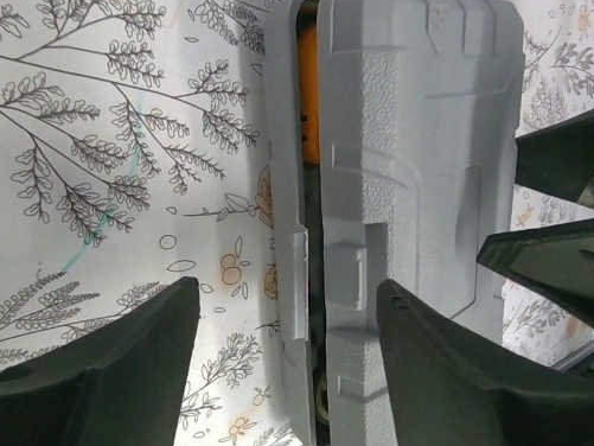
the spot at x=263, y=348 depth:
0.206m
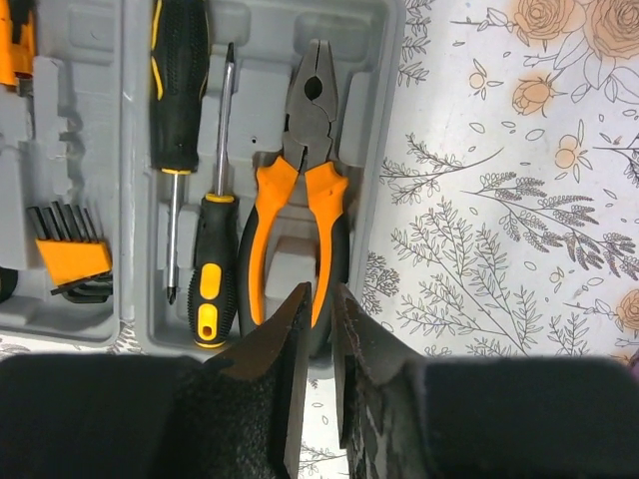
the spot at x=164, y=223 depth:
0.204m
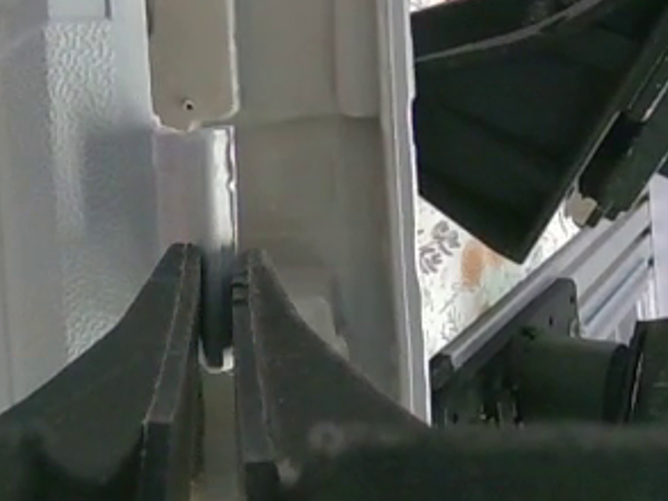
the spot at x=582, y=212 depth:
0.279m
